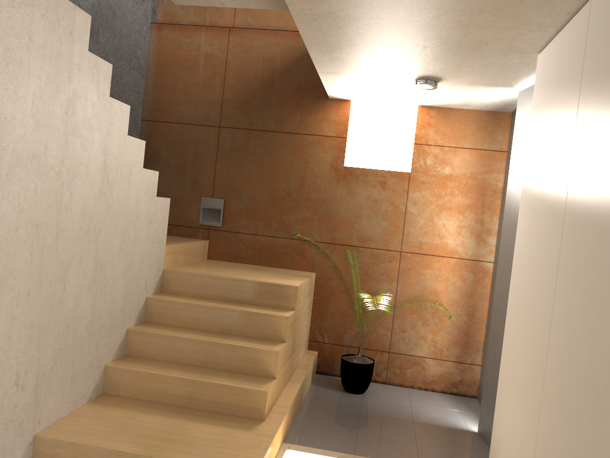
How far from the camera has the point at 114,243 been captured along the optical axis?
10.7 ft

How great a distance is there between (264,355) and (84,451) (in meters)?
1.18

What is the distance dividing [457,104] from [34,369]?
370 cm

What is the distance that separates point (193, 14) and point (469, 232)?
10.9ft

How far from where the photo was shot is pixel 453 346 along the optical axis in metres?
4.70

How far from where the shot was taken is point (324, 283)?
15.9 feet

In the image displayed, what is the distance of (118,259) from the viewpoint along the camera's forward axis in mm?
3331

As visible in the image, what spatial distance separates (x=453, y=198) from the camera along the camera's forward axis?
15.3 ft

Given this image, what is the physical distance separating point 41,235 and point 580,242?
2.40 meters

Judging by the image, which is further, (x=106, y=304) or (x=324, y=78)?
(x=324, y=78)

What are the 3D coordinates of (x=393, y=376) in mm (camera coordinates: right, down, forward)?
(800, 1328, 4778)

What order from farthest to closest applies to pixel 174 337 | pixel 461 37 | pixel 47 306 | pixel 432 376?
pixel 432 376 → pixel 174 337 → pixel 461 37 → pixel 47 306

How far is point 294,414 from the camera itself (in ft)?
12.2

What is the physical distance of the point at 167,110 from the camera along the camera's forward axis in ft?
16.6

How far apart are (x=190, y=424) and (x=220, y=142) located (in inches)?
109

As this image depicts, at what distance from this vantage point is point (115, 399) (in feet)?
10.6

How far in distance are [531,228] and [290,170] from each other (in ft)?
8.39

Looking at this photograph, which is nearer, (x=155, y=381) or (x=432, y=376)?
(x=155, y=381)

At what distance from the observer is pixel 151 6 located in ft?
16.5

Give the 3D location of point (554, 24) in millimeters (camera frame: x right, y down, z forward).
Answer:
(1232, -1009, 2605)

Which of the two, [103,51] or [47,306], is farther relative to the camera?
[103,51]

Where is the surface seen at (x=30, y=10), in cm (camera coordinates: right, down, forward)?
(-120, -95, 230)

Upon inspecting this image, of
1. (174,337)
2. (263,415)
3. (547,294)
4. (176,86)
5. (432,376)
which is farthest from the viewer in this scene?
(176,86)
